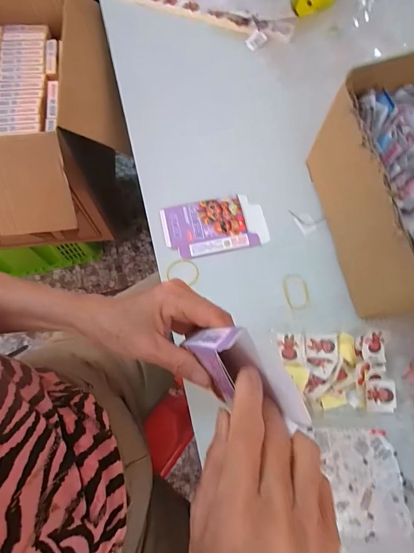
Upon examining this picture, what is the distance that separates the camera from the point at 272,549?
0.522ft

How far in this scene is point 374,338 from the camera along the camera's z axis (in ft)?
1.44

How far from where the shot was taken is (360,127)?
1.235 feet

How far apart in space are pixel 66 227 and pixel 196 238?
0.30m

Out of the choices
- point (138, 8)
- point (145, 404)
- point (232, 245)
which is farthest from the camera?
point (138, 8)

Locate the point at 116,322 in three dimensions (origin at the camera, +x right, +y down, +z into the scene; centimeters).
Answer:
(-7.3, 3.7, 27.2)

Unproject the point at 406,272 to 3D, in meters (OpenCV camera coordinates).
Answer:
(0.188, -0.003, 0.338)

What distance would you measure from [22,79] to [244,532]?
2.760 ft

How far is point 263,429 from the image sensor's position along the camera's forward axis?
19.4 centimetres

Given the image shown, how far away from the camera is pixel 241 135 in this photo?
2.516 feet

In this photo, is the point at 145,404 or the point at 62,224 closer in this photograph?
the point at 145,404

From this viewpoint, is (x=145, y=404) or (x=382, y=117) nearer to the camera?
(x=382, y=117)

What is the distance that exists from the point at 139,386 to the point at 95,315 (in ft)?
1.05

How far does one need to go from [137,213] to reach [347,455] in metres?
1.12

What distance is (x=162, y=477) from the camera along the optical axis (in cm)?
56.7

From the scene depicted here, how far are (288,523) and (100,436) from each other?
0.26 m

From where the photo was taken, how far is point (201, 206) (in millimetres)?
520

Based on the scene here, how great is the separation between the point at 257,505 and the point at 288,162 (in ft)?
2.33

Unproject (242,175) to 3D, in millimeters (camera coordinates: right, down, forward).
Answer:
(79, -234, 812)

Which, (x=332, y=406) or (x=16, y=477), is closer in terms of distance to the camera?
(x=16, y=477)

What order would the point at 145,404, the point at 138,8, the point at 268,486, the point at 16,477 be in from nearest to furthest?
the point at 268,486
the point at 16,477
the point at 145,404
the point at 138,8

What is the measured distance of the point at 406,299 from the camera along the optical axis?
349 millimetres

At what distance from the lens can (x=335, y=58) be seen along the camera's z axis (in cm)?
60.3
